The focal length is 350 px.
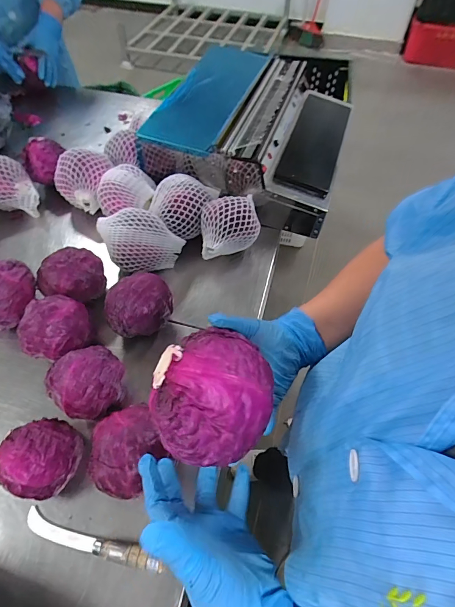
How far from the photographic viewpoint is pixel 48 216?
86.1cm

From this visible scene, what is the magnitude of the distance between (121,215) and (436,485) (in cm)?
64.9

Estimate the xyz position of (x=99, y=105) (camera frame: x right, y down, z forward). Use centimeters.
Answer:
(-46.0, -71.0, 126.8)

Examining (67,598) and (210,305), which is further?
(210,305)

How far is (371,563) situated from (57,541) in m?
0.461

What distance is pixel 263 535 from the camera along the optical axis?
1098 millimetres

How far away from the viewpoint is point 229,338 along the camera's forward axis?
333 millimetres

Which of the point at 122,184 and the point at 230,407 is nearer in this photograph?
the point at 230,407

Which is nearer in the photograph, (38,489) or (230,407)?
(230,407)

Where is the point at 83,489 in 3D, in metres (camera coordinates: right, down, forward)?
(-0.213, 0.274, 0.521)

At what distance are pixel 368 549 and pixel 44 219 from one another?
0.893 meters

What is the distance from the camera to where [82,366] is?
0.512 m

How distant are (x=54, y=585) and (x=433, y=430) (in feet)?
1.710

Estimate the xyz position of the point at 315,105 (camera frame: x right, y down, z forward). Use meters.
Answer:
(0.246, -0.554, 0.990)

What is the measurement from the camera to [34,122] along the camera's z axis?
1081mm

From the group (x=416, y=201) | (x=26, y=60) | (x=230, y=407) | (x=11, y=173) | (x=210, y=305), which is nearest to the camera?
(x=230, y=407)

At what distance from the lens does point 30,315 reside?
0.556 m

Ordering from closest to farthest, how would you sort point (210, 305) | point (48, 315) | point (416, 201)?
point (416, 201) → point (48, 315) → point (210, 305)

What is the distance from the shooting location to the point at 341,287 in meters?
0.409

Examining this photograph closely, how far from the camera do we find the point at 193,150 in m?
0.743

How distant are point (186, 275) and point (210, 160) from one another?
0.842 ft

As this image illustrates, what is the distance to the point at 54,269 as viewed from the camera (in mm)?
627

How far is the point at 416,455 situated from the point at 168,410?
0.183 m
